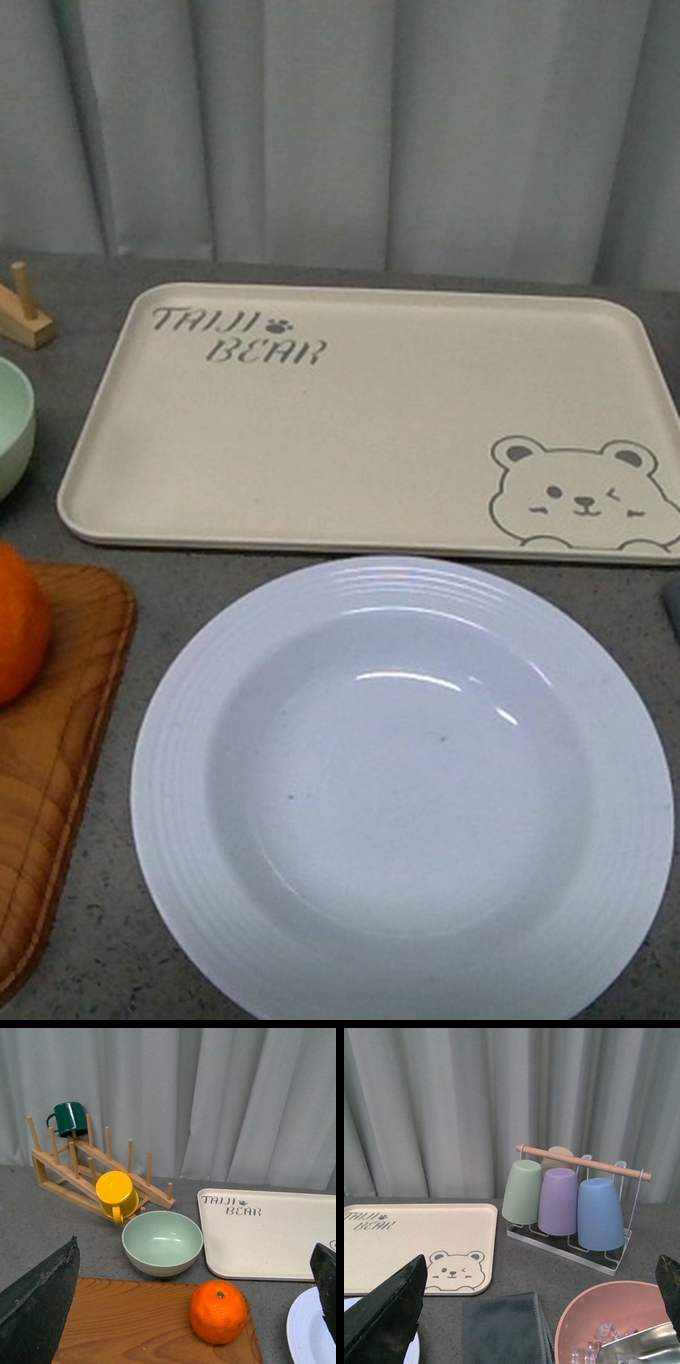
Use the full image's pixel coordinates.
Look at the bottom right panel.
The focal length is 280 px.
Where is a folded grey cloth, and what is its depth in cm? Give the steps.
Pixel: (502, 1329)
Edge pixels: (462, 1328), (548, 1328)
Size in the image = 548 − 462 = 86 px
Physical size ≈ 12.4 cm
Depth = focal length × physical size / size in the image = 280 × 12.4 / 86 = 40.4 cm
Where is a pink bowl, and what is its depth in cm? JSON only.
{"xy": [618, 1323], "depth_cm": 36.4}
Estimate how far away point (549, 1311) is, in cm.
42.7
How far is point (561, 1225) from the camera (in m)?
0.484
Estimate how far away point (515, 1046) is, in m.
0.557
